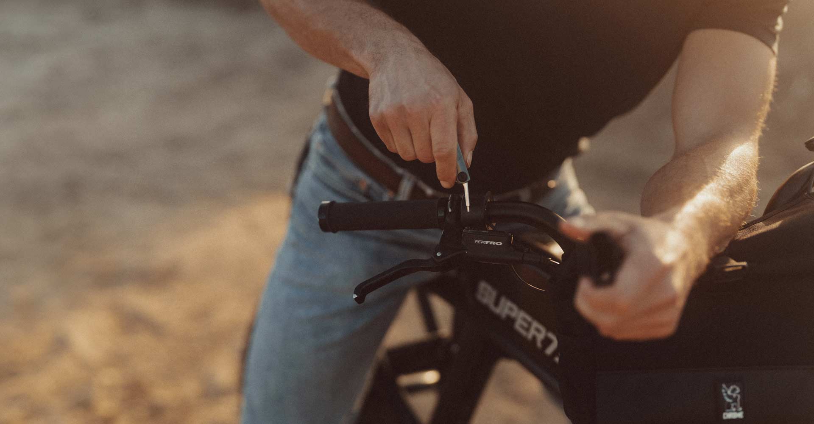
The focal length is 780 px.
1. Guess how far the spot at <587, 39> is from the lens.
90.5 cm or so.
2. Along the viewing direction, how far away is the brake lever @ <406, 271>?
Around 71.1 cm.
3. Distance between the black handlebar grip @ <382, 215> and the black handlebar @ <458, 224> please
~7.7 cm
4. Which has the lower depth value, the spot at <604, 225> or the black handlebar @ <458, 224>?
The spot at <604, 225> is closest.
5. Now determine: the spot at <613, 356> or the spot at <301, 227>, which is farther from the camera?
The spot at <301, 227>.
